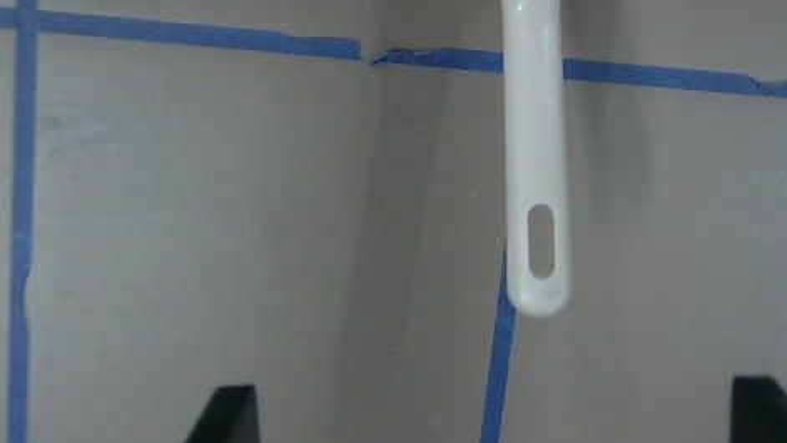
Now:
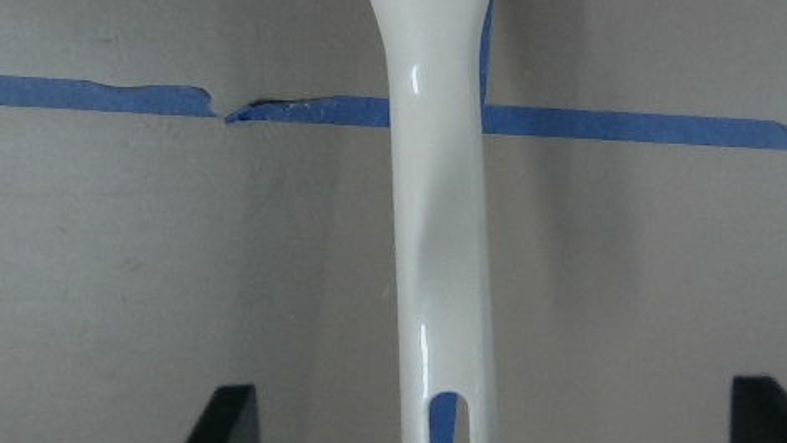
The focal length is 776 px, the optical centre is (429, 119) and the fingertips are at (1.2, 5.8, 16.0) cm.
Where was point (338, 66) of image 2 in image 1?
[449, 26]
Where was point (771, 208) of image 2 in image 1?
[744, 138]
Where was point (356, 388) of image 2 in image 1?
[448, 265]
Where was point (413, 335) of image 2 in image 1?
[519, 170]
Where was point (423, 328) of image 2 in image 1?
[526, 166]
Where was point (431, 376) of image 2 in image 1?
[531, 195]
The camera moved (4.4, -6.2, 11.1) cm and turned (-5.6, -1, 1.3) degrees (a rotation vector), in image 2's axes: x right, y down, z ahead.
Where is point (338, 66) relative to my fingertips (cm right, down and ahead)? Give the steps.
In image 1: (449, 26)
Lens distortion: small
Corrected for the turn = (449, 26) rotated by (5.6, 1, -1.3) degrees = (460, -53)
Shift in x = 460 − 338 = 122 px
Pixels from centre = 460 − 429 = 31 px
Depth = (focal length × move right − pixels from centre × move ahead) / shift = (776 × 4.4 − 31 × 11.1) / 122 = (3414.4 − 344.1) / 122 = 3070.3 / 122 = 25.2 cm
Right of the camera = (x − centre x) × depth / focal length = (338 − 429) × 25.2 / 776 = -3.0 cm
Down from the camera = (y − centre y) × depth / focal length = (66 − 119) × 25.2 / 776 = -1.7 cm
From the fingertips = (right, down, depth) − fingertips = (-3.0, -1.7, 25.2) − (1.2, 5.8, 16.0) = (-4.2, -7.5, 9.2) cm
If I closed now, would that point be between the fingertips? no
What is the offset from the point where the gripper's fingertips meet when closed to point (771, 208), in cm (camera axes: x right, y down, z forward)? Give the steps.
In image 1: (744, 138)
Lens distortion: small
Corrected for the turn = (744, 138) rotated by (5.6, 1, -1.3) degrees = (760, 55)
Shift in y = 55 − 208 = -153 px
Pixels from centre = 55 − 119 = -64 px
Depth = (focal length × move down − pixels from centre × move ahead) / shift = (776 × (-6.2) − (-64) × 11.1) / (-153) = (-4811.2 − (-710.4)) / (-153) = -4100.8 / (-153) = 26.8 cm
Right of the camera = (x − centre x) × depth / focal length = (771 − 429) × 26.8 / 776 = 11.8 cm
Down from the camera = (y − centre y) × depth / focal length = (208 − 119) × 26.8 / 776 = 3.1 cm
From the fingertips = (right, down, depth) − fingertips = (11.8, 3.1, 26.8) − (1.2, 5.8, 16.0) = (10.6, -2.7, 10.8) cm
If I closed now, would that point be between the fingertips? no
